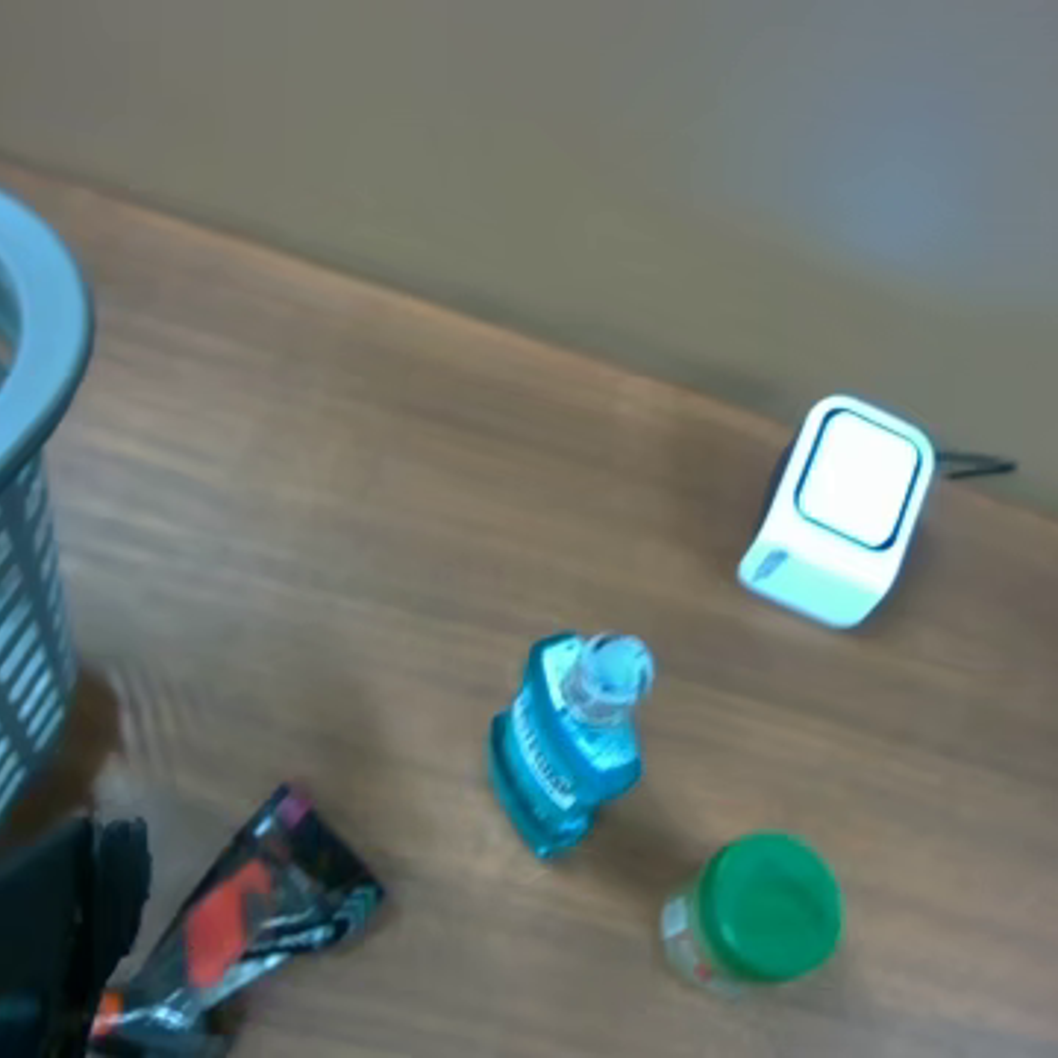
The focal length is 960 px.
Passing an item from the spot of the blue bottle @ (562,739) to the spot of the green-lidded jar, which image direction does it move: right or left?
right

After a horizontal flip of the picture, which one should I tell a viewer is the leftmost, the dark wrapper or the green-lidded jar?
the green-lidded jar

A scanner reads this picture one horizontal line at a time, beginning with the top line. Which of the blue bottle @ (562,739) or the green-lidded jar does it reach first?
the blue bottle

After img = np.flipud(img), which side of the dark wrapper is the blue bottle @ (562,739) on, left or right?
right

